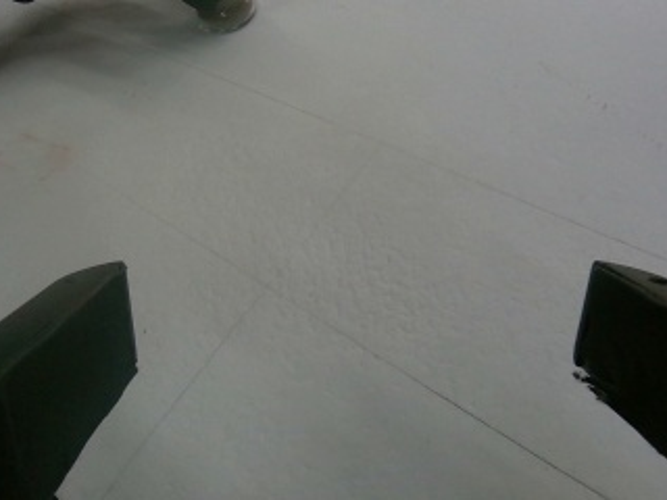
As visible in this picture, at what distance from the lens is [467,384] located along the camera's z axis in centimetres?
16.7

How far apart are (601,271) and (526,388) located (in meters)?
0.092

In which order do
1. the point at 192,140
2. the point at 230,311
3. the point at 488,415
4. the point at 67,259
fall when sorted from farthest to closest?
the point at 192,140
the point at 67,259
the point at 230,311
the point at 488,415

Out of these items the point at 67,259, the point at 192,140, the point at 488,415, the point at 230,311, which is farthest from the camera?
the point at 192,140

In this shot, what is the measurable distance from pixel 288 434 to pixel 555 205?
14.7 cm

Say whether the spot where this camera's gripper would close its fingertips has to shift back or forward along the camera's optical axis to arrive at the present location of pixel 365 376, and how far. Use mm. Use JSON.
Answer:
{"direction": "forward", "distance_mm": 59}

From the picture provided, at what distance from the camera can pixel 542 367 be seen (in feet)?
0.551

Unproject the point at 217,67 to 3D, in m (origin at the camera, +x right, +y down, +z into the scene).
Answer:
(-0.070, -0.111, 0.271)

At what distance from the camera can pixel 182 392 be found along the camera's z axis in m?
0.175

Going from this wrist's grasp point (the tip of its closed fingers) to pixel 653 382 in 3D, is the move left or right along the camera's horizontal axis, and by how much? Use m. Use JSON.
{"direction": "right", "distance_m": 0.051}

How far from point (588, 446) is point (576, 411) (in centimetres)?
1.1

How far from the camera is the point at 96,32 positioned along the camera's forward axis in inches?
11.95

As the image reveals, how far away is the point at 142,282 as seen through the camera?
20.2 centimetres

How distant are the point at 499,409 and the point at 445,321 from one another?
0.036m

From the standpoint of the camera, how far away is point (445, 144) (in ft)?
0.735

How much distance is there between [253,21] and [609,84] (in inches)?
8.24

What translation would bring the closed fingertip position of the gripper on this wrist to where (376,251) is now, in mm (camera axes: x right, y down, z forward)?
(15, -6, 85)

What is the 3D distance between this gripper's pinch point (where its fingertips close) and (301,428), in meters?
0.080

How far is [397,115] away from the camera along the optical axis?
0.237 meters

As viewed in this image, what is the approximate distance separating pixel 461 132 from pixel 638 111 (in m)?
0.084

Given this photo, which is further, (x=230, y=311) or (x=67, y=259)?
(x=67, y=259)

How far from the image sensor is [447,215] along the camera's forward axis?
0.204 meters

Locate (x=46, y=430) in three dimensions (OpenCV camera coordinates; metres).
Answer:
(-0.040, 0.025, 0.061)

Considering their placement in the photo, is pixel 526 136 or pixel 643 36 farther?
pixel 643 36

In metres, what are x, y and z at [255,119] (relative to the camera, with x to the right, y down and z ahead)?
(-0.043, -0.071, 0.245)

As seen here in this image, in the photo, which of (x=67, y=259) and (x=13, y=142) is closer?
(x=67, y=259)

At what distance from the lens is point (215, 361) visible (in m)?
0.180
